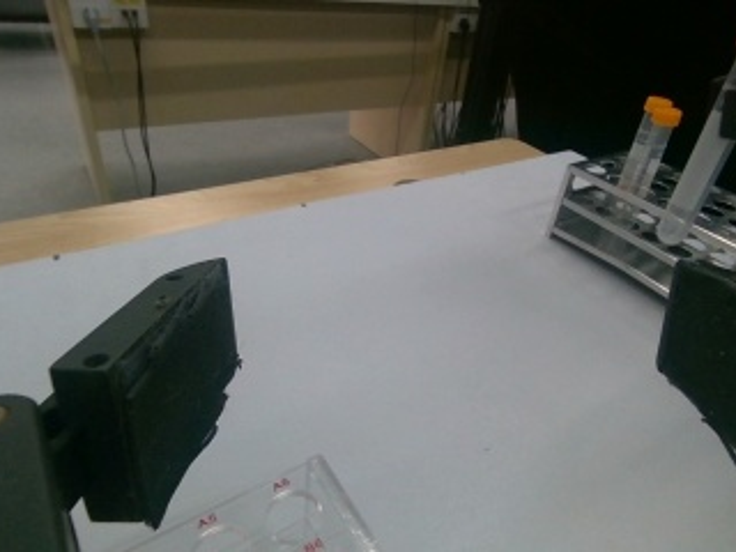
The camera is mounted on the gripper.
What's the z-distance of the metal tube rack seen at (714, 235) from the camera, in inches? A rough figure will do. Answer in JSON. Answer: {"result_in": 14}
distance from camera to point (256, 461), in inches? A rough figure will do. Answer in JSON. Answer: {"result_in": 10}
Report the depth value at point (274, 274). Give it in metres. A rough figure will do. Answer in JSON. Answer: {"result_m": 0.38}
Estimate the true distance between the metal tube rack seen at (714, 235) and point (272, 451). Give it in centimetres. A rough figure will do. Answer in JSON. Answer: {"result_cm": 34}
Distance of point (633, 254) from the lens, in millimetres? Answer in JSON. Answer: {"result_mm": 402}
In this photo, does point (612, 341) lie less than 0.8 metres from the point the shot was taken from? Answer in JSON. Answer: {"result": true}
